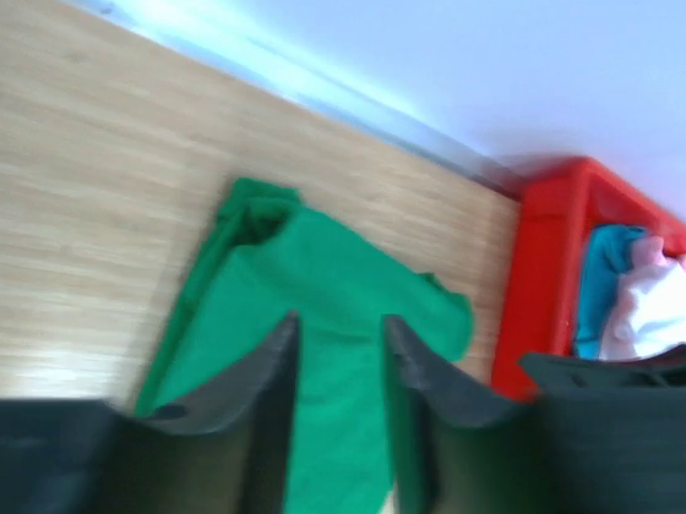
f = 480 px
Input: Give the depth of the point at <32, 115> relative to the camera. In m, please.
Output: 0.272 metres
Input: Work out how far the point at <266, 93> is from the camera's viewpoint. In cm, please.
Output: 35.2 centimetres
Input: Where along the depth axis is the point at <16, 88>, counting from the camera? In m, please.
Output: 0.268 metres
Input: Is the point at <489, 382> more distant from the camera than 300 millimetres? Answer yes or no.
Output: Yes
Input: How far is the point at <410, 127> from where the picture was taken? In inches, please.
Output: 17.2 inches
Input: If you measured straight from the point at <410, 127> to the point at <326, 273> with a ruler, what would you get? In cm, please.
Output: 17.9 centimetres
